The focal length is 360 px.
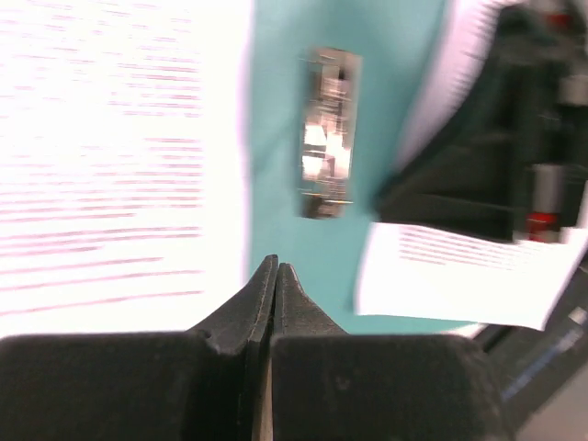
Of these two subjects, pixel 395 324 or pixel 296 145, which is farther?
pixel 395 324

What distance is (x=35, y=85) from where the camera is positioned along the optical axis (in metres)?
0.159

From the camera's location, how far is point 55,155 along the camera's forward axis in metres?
0.169

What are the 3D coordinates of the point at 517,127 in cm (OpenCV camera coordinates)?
(9.3, -4.1, 14.9)

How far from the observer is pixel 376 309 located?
0.866 ft

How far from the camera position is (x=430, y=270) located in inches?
10.69

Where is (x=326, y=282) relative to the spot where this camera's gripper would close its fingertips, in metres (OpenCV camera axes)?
(0.027, 0.020, 0.094)

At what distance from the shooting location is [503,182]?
0.582 ft

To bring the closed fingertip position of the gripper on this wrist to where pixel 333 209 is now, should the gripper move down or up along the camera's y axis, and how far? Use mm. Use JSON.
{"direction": "up", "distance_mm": 29}

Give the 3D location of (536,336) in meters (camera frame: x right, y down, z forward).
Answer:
(0.231, 0.108, 0.342)

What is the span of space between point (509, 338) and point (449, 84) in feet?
0.787

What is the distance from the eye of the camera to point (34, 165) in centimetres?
16.7

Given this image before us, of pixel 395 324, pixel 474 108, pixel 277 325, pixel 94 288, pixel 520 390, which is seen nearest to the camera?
pixel 277 325

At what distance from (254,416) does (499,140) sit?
0.155 metres

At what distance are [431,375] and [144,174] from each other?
0.183 m

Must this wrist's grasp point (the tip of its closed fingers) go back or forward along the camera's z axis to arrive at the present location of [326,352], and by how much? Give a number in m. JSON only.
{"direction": "back", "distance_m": 0.117}

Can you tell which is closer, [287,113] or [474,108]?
[474,108]

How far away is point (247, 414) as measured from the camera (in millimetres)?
61

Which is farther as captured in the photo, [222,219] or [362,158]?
[362,158]

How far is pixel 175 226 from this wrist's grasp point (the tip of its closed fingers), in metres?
0.079

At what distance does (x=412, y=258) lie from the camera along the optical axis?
26.2 centimetres

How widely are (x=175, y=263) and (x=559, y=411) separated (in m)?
0.449

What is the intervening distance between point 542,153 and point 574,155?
11 millimetres

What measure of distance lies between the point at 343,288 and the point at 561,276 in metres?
0.229

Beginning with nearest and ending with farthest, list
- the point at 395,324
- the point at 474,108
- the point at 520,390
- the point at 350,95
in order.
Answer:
the point at 474,108 → the point at 350,95 → the point at 395,324 → the point at 520,390

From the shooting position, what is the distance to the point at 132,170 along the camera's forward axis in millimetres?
183

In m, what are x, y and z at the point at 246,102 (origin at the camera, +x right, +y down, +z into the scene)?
(-0.027, -0.066, 0.193)
